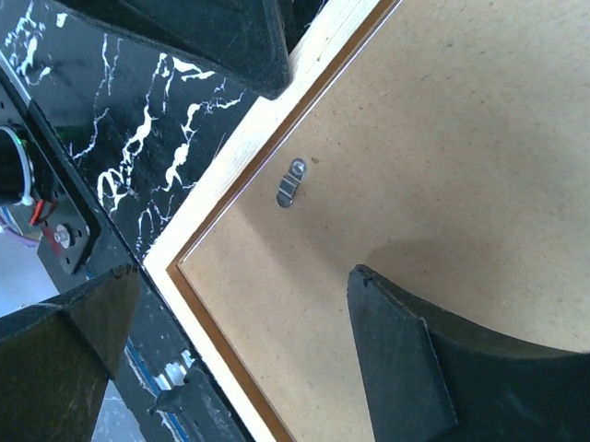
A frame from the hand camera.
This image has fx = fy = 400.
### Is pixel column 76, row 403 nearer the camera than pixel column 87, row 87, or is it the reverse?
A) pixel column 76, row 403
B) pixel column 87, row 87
A

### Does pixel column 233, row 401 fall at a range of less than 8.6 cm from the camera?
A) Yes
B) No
B

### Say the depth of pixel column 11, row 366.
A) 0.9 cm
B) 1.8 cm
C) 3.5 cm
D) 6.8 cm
D

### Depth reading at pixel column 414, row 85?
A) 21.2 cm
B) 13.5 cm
B

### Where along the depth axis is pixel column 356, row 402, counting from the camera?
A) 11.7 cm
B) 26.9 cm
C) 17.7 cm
C

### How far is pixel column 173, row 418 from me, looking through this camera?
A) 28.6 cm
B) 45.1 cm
A

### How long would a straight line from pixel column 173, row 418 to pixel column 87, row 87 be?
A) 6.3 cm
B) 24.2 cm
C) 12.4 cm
B

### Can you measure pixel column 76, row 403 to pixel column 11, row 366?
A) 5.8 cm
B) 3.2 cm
B

